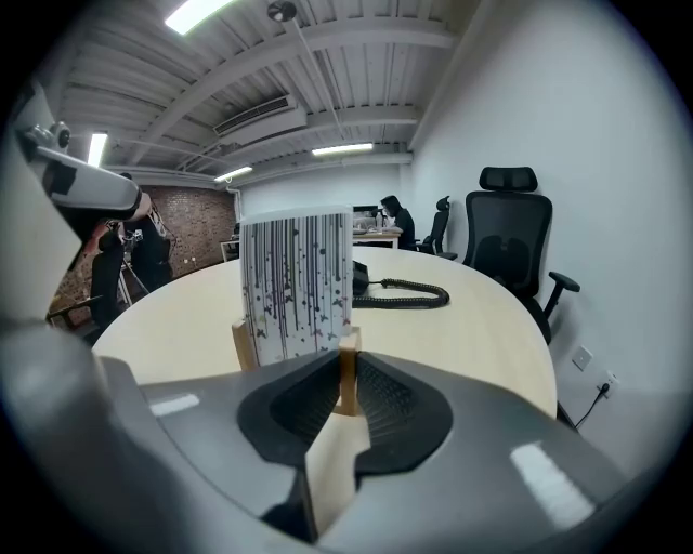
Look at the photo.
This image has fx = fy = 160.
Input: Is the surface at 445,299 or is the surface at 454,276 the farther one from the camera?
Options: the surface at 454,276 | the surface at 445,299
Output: the surface at 454,276
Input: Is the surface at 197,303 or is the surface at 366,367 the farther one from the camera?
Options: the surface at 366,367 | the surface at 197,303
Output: the surface at 197,303
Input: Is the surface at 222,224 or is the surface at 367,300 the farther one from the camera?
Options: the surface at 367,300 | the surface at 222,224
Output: the surface at 222,224
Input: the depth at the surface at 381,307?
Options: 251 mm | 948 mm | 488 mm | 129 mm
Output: 251 mm
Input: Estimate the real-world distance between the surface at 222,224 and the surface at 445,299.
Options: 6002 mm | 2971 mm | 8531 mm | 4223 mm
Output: 6002 mm
